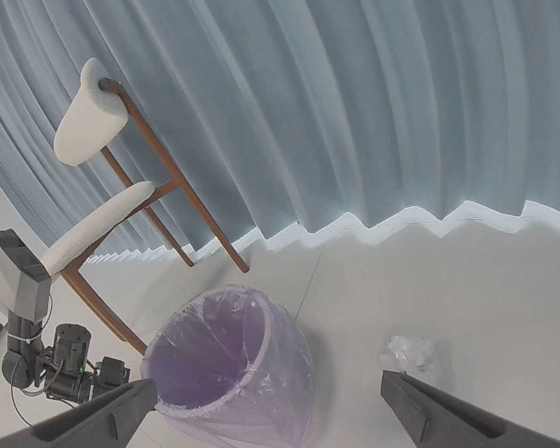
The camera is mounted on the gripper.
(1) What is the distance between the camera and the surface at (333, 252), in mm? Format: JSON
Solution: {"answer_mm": 759}
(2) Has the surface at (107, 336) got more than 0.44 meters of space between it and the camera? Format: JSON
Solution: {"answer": true}
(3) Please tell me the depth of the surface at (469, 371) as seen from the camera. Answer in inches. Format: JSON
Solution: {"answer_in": 12.7}
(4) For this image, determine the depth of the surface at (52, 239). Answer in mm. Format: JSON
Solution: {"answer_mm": 2017}
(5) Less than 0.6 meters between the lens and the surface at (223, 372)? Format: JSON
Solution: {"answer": true}
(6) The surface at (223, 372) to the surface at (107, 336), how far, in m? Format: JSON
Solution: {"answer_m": 0.844}
